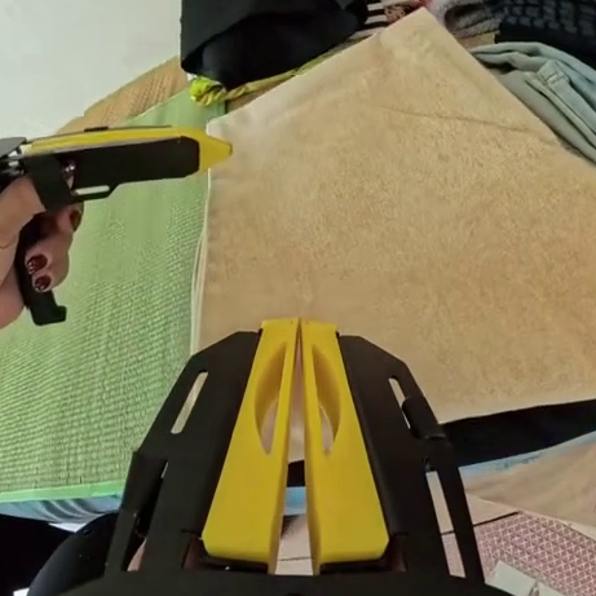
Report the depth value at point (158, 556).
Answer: Roughly 2.0 in
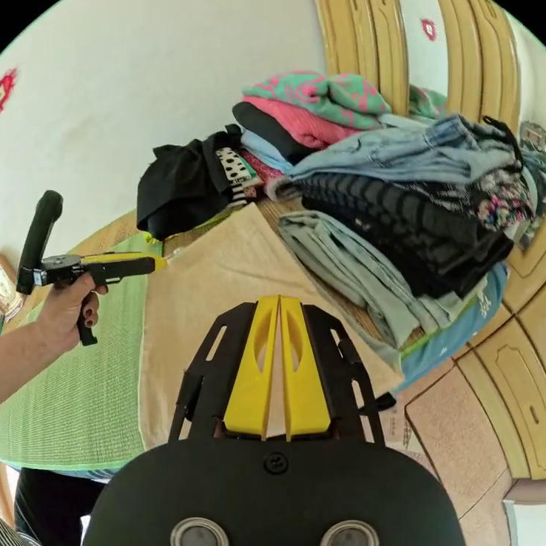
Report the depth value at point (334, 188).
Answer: Roughly 11.8 in
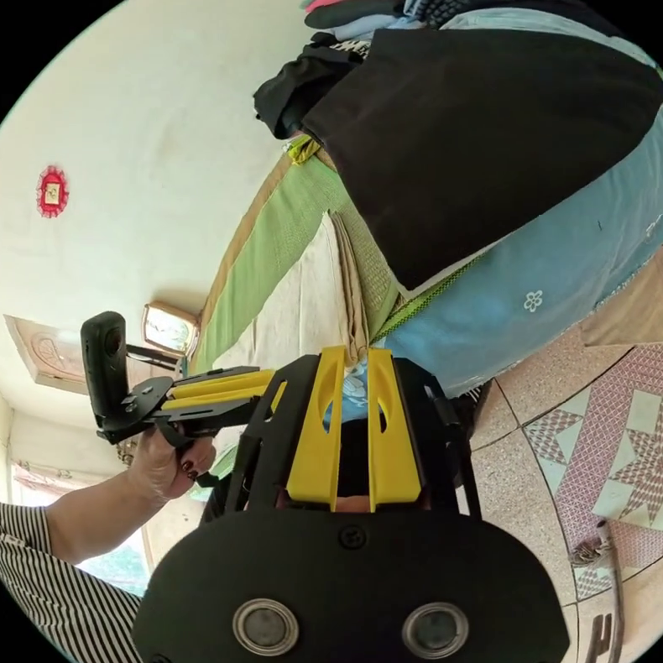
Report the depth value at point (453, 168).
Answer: Roughly 4.5 in
